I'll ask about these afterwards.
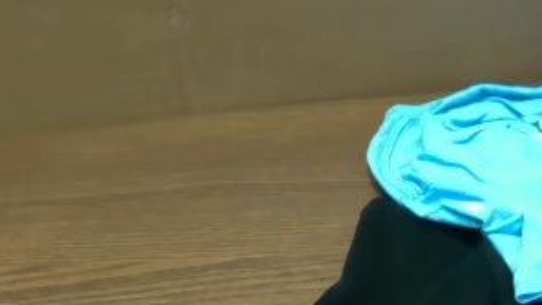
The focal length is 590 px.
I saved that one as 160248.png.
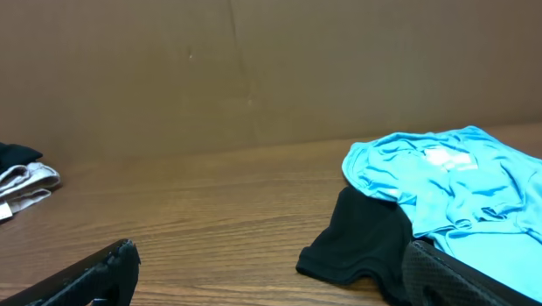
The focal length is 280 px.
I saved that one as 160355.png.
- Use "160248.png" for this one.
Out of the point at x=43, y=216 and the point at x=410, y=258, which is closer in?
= point at x=410, y=258
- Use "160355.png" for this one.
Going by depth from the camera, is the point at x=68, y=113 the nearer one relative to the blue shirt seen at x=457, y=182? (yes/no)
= No
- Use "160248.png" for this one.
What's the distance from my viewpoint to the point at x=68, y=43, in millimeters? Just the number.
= 607
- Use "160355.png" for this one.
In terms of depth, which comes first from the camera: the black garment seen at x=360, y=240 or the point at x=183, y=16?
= black garment seen at x=360, y=240
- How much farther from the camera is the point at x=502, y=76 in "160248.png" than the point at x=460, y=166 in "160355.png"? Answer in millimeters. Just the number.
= 211
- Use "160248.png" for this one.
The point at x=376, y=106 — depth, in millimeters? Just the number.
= 610
